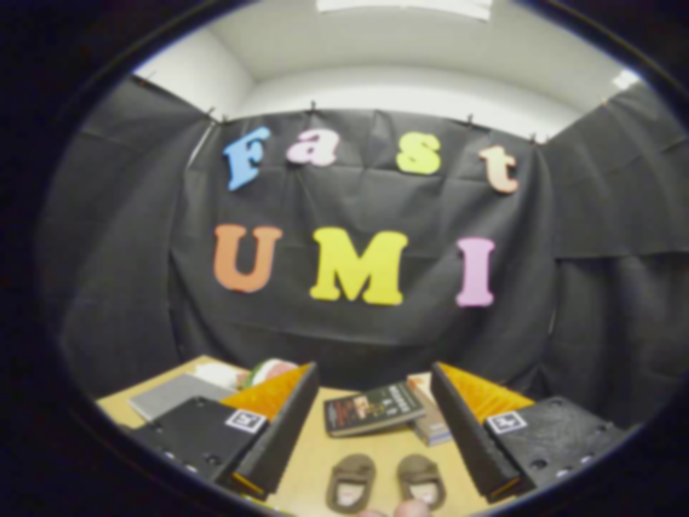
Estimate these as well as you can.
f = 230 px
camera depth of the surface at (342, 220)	88.5 centimeters
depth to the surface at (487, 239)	79.2 centimeters
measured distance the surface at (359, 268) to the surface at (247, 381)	59.2 centimeters
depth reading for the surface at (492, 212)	80.9 centimeters
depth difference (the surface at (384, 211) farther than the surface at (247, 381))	35.1 centimeters
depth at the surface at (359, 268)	85.8 centimeters
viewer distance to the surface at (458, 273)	80.0 centimeters
